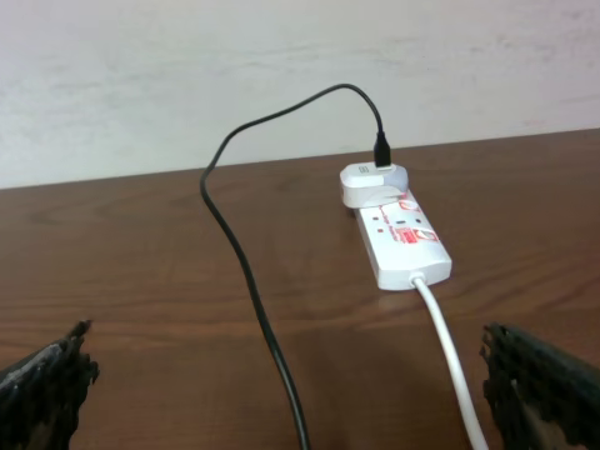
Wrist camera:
> How far is the surface at column 120, row 266 away from the surface at column 418, row 349?
approx 11.8 in
> Can you tell how far the surface at column 528, row 205 is from the camera?
17.9 in.
> Say the depth of the surface at column 374, row 129.
That's 23.9 in.
> Looking at this photo, would you say the surface at column 516, row 350 is nearer to the camera than the surface at column 90, row 120? Yes or no?
yes
> what is distance between the surface at column 573, row 246 and the surface at column 374, row 129
Just about 12.1 in.
> Which is farther out, the surface at column 418, row 349 or the surface at column 120, row 266?
Probably the surface at column 120, row 266.
> Range to the surface at column 573, row 246?
The camera is 15.3 in from the surface at column 573, row 246.
